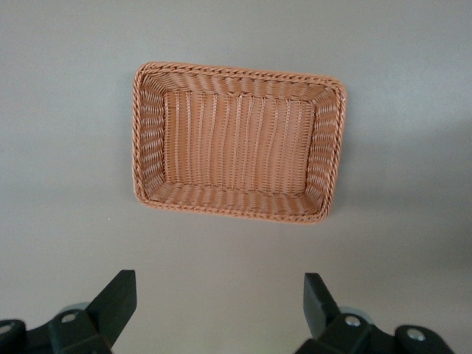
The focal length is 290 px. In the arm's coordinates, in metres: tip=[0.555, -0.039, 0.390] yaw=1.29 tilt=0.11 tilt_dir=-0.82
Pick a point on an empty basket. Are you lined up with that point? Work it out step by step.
Empty basket: pixel (237, 141)
Going straight down, the gripper lands at: (243, 177)
Gap right in the image ≈ -0.011 m
Gap up in the image ≈ 0.068 m
Image right, in the arm's axes = (cos(yaw), sin(yaw)) = (cos(1.29), sin(1.29)) = (0.277, 0.961)
Image up, in the arm's axes = (-sin(yaw), cos(yaw)) = (-0.961, 0.277)
Move = gap right · image right + gap up · image up = -0.011 · (0.277, 0.961) + 0.068 · (-0.961, 0.277) = (-0.068, 0.008) m
Target = tip + move = (0.555, -0.039) + (-0.068, 0.008) = (0.487, -0.031) m
Length of the move = √((-0.068)² + 0.008²) = 0.068 m
Lined up (within 0.02 m)? 0.068 ≥ 0.02, so no
